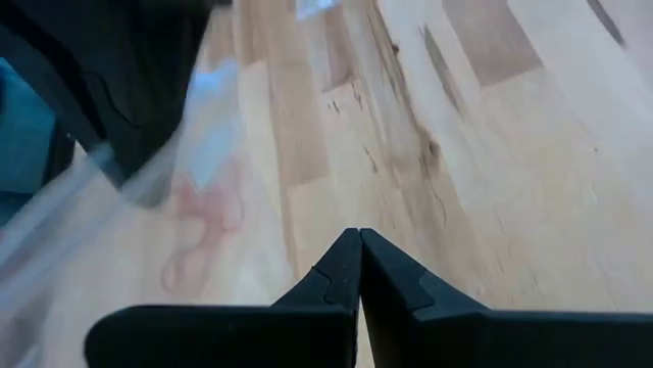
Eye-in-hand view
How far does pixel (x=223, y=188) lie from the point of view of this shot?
approx. 32 centimetres
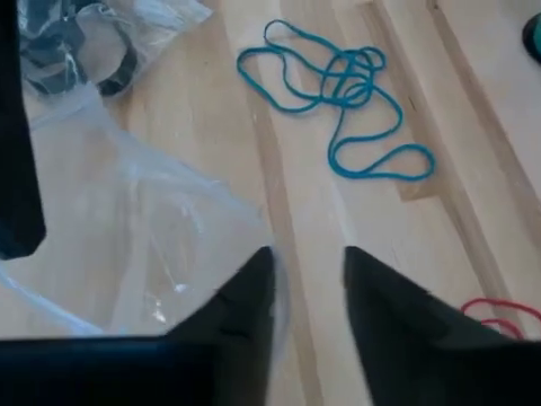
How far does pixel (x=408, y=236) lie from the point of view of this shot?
approx. 23 centimetres
